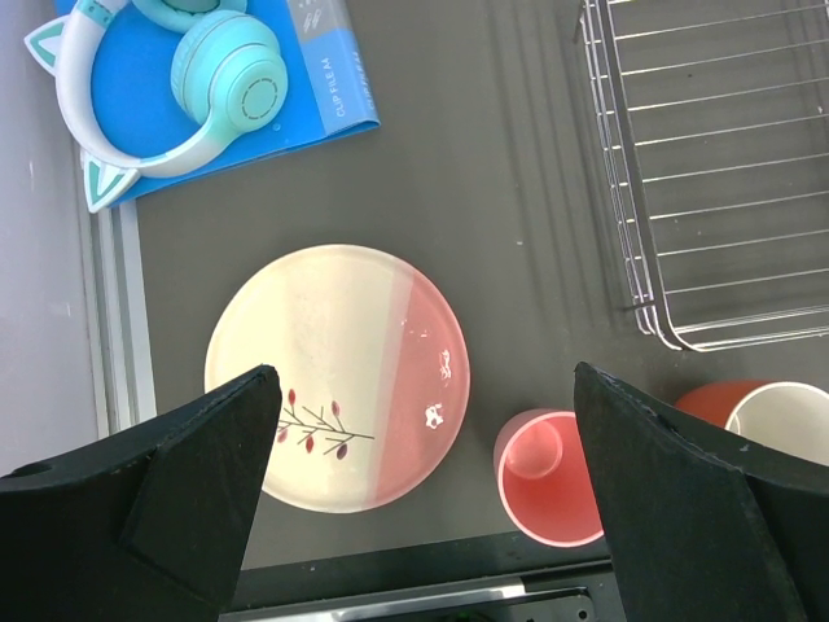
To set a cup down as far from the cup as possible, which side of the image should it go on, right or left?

left

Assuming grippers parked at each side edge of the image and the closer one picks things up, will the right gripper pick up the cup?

yes

